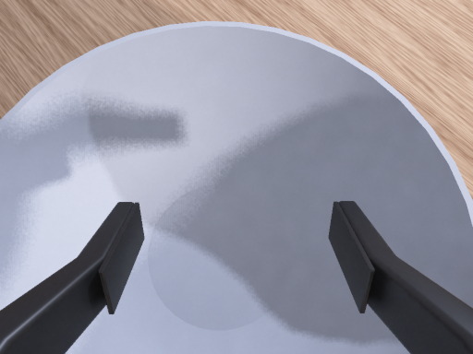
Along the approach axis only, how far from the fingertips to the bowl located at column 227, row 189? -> 2.7 inches.
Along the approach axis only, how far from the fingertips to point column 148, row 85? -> 2.8 inches.
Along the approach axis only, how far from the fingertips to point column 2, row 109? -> 4.3 inches.
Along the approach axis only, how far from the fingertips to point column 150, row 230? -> 1.9 inches.
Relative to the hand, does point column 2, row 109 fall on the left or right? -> Left.
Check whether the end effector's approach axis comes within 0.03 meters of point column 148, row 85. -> No.
